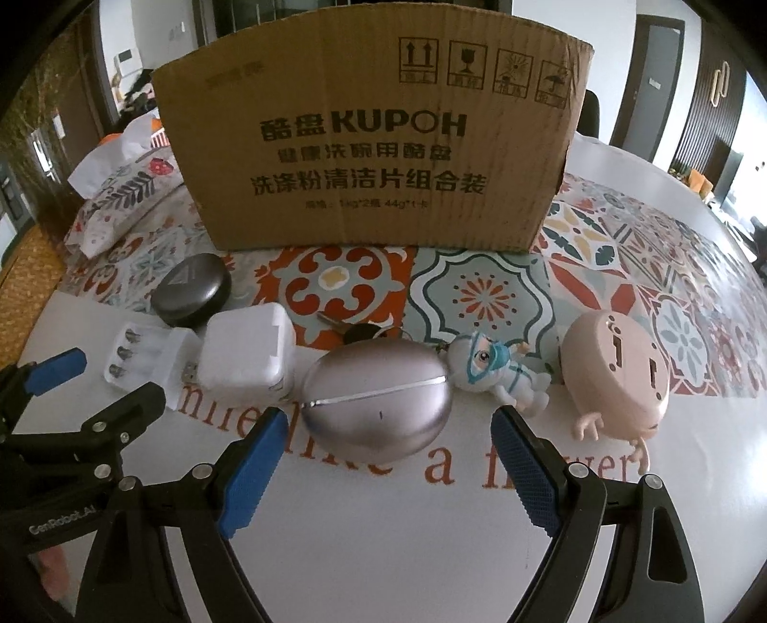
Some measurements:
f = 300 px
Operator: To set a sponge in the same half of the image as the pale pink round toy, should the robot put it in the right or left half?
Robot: Right.
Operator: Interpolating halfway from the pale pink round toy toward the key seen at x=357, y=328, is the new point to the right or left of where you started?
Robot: Left.
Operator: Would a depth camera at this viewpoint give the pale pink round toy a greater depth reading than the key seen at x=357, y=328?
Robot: No.
